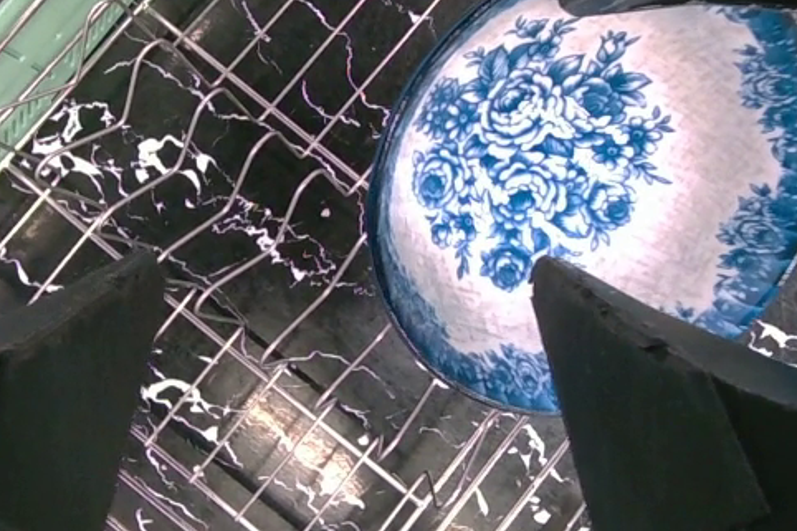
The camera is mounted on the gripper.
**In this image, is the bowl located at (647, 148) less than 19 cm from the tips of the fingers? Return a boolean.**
True

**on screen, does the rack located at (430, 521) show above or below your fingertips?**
Below

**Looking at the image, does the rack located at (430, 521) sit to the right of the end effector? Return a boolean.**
True

